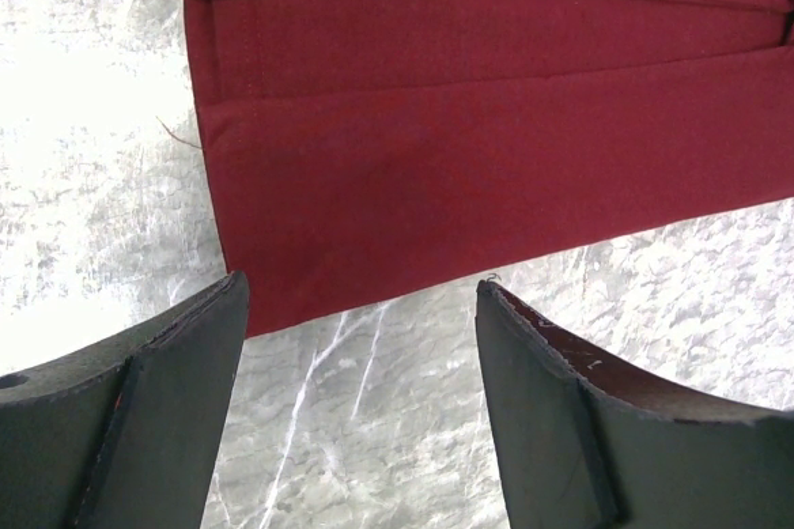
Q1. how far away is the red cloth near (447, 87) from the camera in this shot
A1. 10.2 inches.

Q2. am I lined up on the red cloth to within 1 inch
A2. No.

